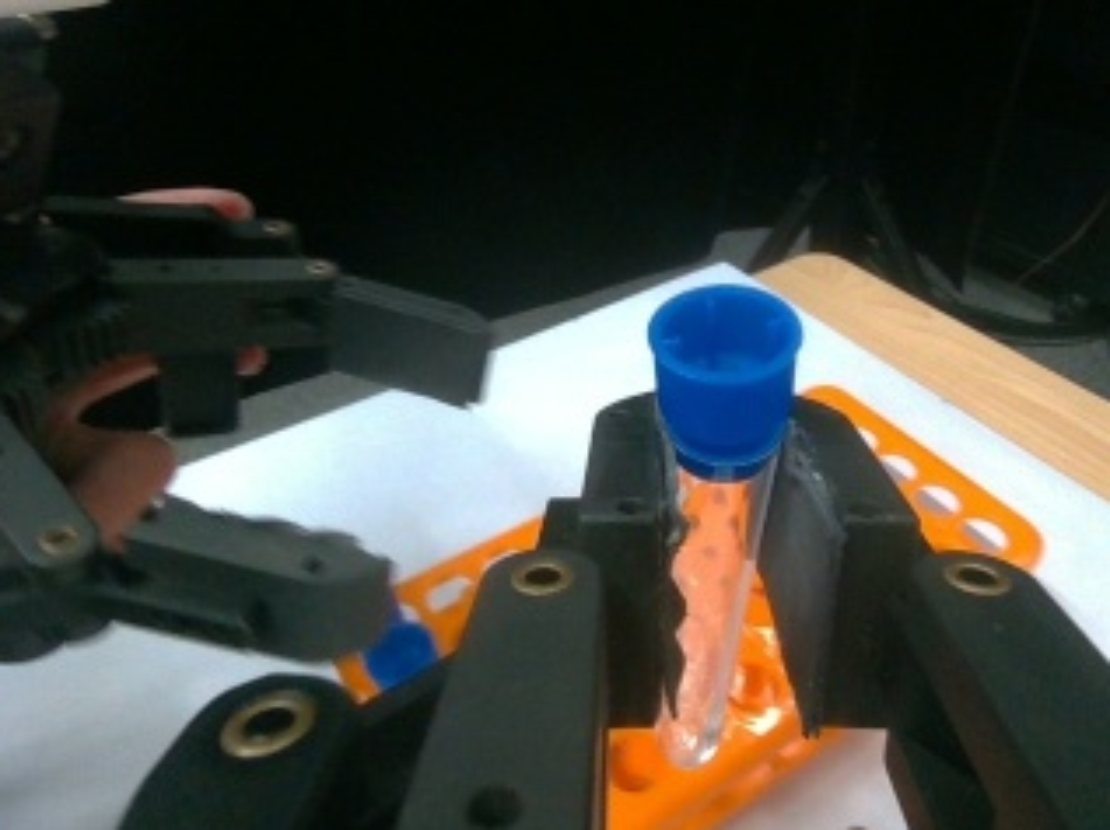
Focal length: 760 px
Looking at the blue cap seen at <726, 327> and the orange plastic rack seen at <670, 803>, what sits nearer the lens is the blue cap.
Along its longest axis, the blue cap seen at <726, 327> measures 1.9 centimeters.
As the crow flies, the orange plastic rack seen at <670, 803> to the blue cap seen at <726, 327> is 18.8 centimeters.
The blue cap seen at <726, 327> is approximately 1.3 centimeters in width.
